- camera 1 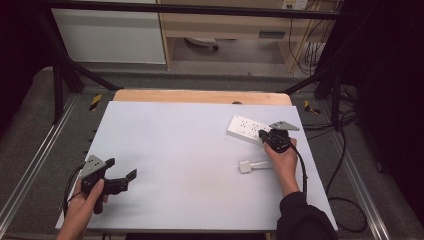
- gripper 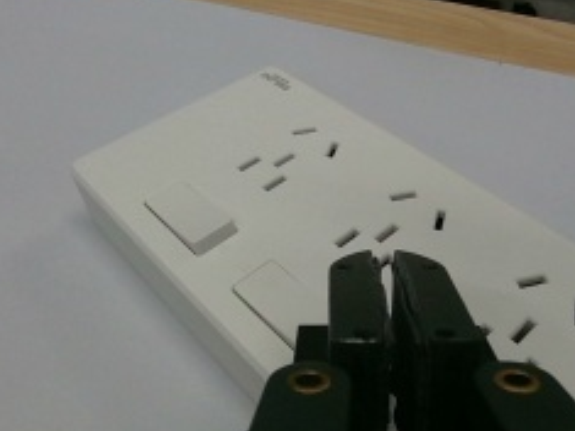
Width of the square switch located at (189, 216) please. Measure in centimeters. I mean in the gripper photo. Approximately 1.4 centimetres
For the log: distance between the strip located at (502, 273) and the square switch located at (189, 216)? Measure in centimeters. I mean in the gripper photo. Approximately 8.6 centimetres
